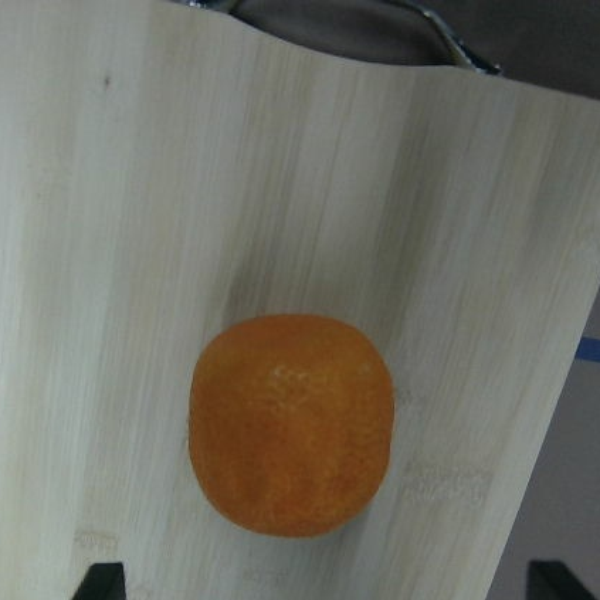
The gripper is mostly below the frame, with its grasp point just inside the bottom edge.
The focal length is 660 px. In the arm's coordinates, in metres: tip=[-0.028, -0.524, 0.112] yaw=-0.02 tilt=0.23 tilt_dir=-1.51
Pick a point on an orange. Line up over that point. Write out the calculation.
Orange: at (291, 400)
Spot straight below the gripper: (306, 482)
Offset right in the image ≈ -0.004 m
Offset up in the image ≈ 0.025 m
Image right, in the arm's axes = (cos(yaw), sin(yaw)) = (cos(-0.02), sin(-0.02)) = (1.000, -0.020)
Image up, in the arm's axes = (-sin(yaw), cos(yaw)) = (0.020, 1.000)
Move = offset right · image right + offset up · image up = -0.004 · (1.000, -0.020) + 0.025 · (0.020, 1.000) = (-0.004, 0.025) m
New position = tip + move = (-0.028, -0.524) + (-0.004, 0.025) = (-0.032, -0.499) m
Length of the move = √((-0.004)² + 0.025²) = 0.025 m
Already lined up (within 0.02 m)? 0.025 ≥ 0.02, so no
